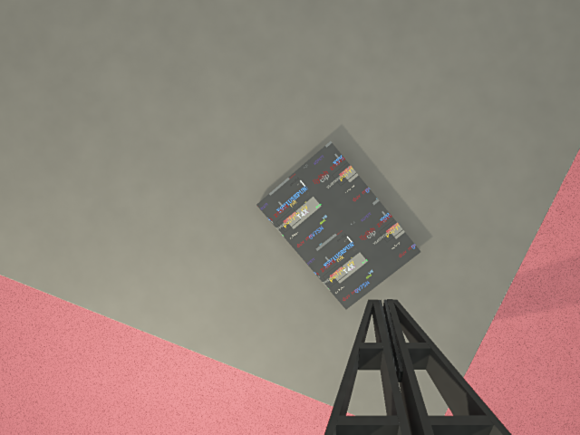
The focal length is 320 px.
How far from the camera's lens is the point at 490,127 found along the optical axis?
0.359 metres

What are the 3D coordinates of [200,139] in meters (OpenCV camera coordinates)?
(-0.109, -0.097, 0.414)

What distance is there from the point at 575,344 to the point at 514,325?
23.2cm

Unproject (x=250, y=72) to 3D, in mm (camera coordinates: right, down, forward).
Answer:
(-45, -174, 394)

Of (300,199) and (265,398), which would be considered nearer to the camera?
(300,199)

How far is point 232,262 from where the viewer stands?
0.429 metres

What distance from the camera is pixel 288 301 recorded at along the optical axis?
425 millimetres

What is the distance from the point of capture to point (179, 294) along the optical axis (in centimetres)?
44.6

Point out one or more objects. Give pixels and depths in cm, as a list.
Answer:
- book (338,226): 39.2 cm

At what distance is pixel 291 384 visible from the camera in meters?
0.440

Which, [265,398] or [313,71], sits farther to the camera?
[265,398]

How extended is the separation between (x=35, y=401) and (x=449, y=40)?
1.840 m

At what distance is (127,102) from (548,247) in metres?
1.277

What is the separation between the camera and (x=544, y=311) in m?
1.053

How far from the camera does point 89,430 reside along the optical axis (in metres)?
1.381

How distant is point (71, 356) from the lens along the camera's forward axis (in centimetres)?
134.6

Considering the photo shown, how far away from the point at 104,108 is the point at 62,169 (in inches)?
3.89
